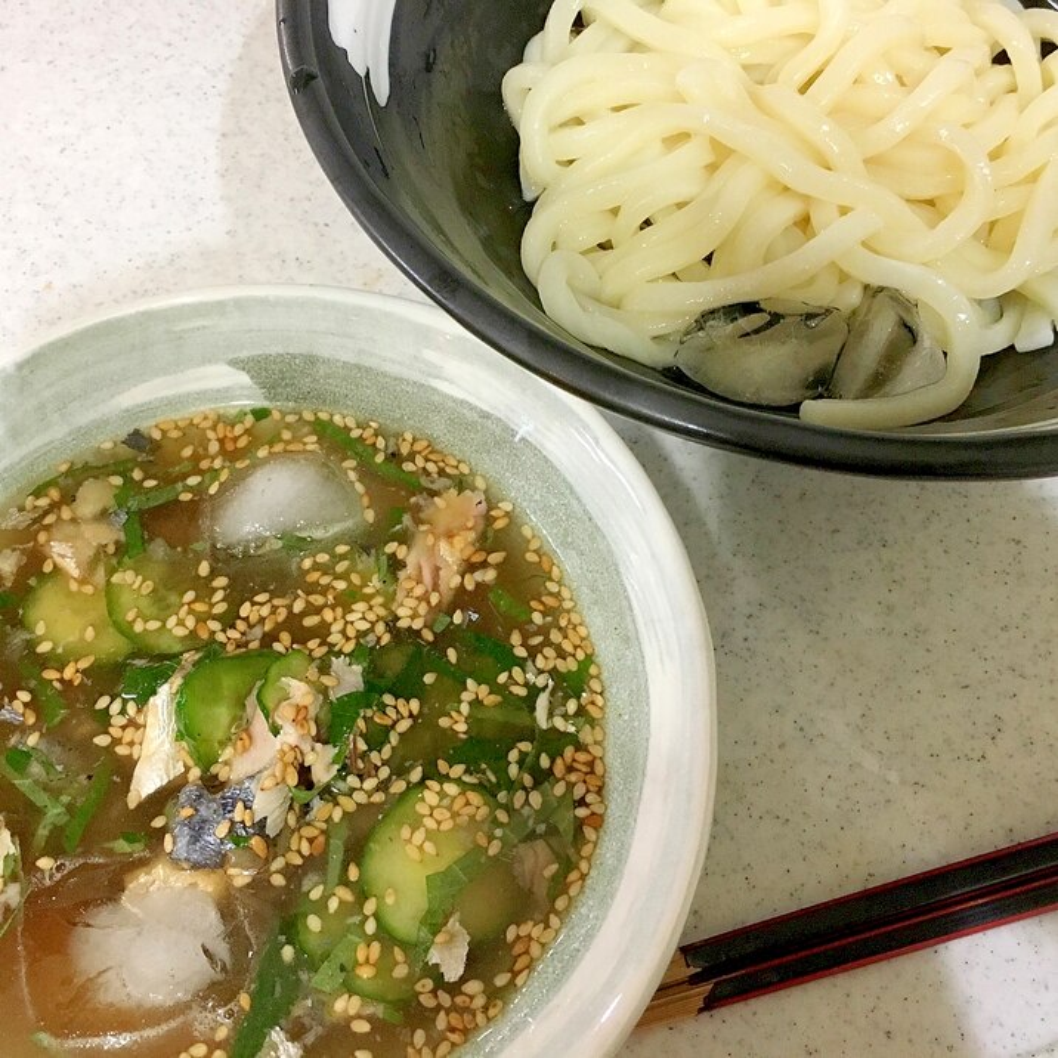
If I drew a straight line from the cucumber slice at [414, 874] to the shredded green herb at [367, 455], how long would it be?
Approx. 3.2in
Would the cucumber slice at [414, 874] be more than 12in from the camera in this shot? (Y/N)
N
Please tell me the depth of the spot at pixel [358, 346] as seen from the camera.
Approx. 10.5in
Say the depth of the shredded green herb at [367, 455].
Approx. 10.8in
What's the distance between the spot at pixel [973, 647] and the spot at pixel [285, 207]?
Approx. 6.9in
